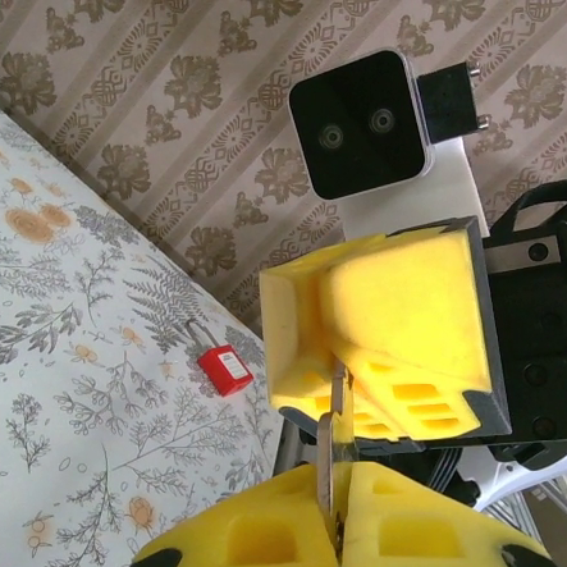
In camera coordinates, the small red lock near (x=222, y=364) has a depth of 48.5 cm.
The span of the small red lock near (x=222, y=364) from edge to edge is 3.7 cm.
